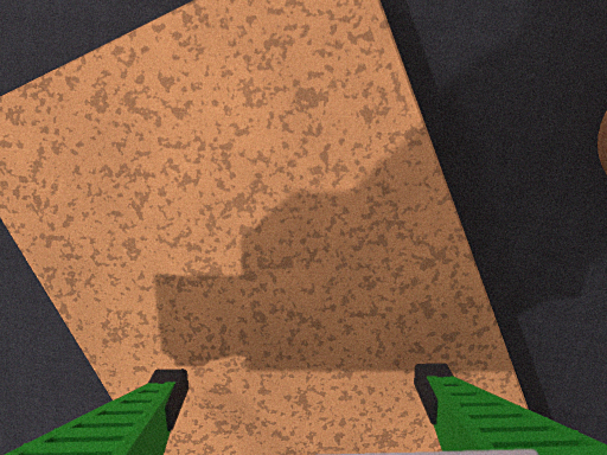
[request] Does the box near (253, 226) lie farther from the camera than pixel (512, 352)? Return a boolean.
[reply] False
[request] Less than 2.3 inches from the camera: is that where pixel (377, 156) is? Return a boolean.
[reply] False
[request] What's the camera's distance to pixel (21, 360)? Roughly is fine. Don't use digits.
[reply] Seven inches
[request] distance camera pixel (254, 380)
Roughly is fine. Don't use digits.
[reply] Six inches
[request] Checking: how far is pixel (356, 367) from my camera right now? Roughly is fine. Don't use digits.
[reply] Six inches
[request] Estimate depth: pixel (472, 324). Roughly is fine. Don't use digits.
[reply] Five inches
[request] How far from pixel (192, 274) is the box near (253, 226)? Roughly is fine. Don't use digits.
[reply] One inch
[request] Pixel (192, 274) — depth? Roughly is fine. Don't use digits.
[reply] Five inches
